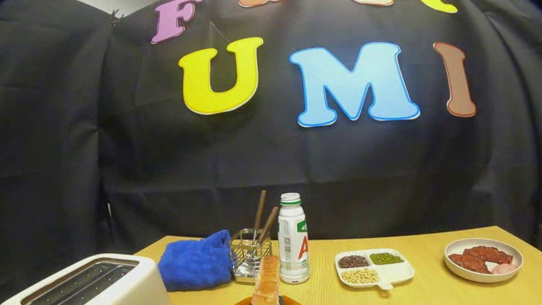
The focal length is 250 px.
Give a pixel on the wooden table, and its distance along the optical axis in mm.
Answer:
(443, 294), 299 mm

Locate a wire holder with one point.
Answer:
[251, 252]

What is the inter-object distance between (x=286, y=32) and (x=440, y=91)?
1.771 feet

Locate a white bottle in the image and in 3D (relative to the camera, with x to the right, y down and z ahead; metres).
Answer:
(294, 237), at (0.045, 0.184, 0.438)

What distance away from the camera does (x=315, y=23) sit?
73.3cm

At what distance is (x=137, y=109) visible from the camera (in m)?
0.866

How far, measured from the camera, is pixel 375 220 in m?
0.656

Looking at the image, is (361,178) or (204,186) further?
(204,186)

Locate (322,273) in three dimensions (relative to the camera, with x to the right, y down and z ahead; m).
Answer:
(0.116, 0.297, 0.467)

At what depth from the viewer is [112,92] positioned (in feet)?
2.932

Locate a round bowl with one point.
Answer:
(483, 258)

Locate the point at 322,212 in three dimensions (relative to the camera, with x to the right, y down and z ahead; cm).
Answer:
(15.1, 19.7, 69.1)

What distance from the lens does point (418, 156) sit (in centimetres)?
63.5

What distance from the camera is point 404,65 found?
64.4 centimetres

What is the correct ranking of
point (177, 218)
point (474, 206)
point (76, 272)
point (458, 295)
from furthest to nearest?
point (177, 218) > point (474, 206) > point (458, 295) > point (76, 272)

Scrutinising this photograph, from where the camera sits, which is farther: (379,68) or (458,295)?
(379,68)

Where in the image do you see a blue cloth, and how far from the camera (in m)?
(195, 261), 0.449 m

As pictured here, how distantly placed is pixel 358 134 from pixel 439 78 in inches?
14.54

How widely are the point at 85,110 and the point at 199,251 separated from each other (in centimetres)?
87.3

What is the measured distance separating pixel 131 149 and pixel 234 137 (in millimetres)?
443

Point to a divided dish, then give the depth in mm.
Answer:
[373, 267], 438 mm

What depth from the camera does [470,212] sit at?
1.949 feet

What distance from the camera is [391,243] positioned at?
58.7 cm
